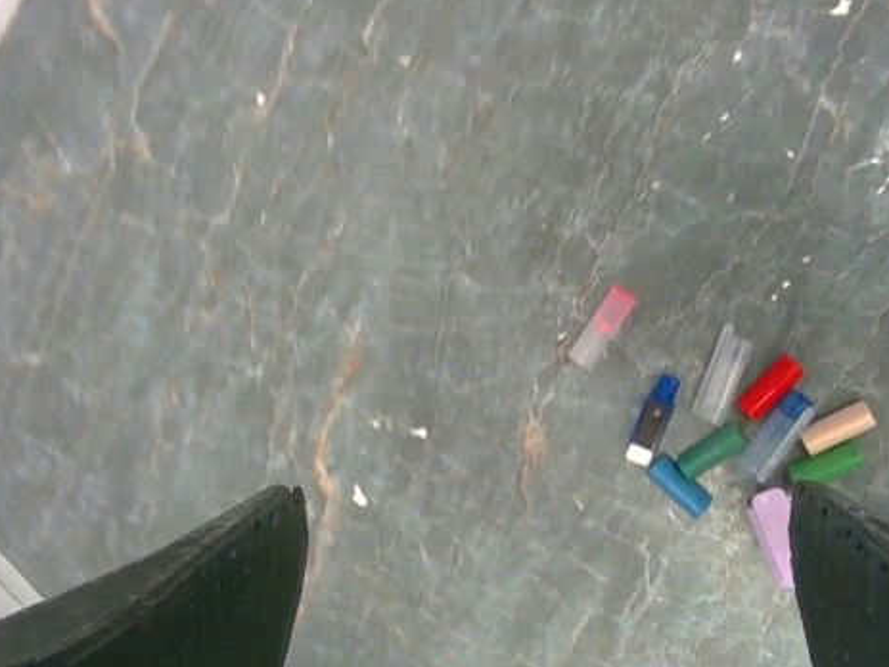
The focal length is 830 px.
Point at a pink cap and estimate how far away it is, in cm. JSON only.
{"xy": [602, 324], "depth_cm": 37.1}
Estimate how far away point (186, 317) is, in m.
0.433
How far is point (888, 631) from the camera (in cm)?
10.4
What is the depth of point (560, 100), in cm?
37.6
